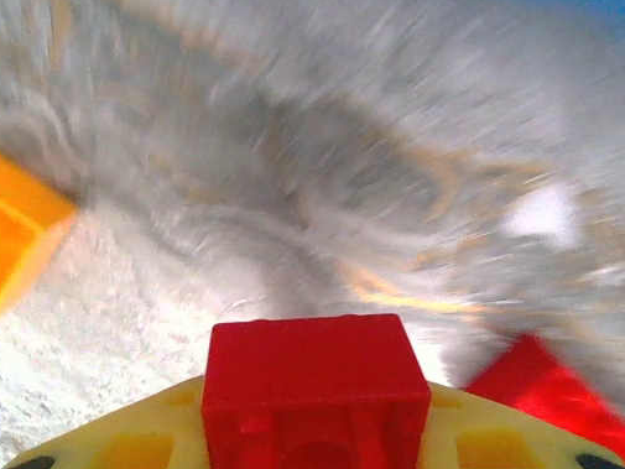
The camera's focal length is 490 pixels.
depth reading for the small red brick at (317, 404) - 65mm
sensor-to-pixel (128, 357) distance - 141mm
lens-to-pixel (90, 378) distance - 142mm
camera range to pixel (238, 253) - 132mm
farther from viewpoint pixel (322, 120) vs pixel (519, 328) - pixel (519, 328)
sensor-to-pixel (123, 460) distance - 70mm
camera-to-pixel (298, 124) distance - 122mm
